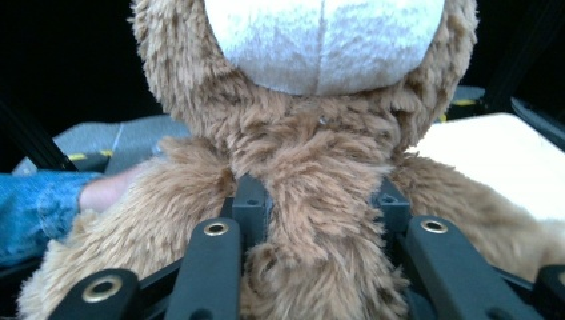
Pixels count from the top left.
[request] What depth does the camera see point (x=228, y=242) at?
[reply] around 6.8 cm
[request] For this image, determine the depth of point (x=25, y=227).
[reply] around 31.3 cm
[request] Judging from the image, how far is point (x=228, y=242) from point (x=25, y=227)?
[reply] around 36.6 cm
